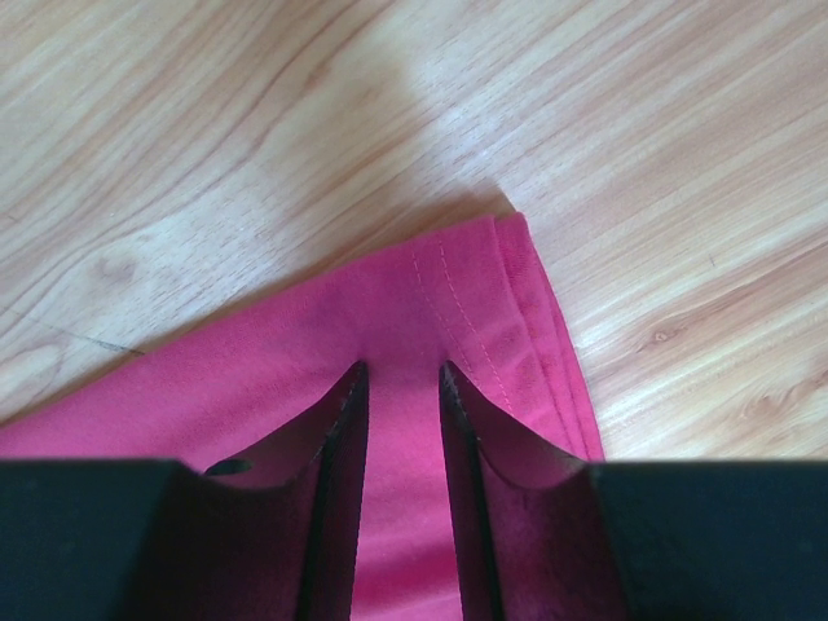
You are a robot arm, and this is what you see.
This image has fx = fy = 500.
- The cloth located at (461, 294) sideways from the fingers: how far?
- 1.5 cm to the right.
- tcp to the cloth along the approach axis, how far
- 0.9 cm.
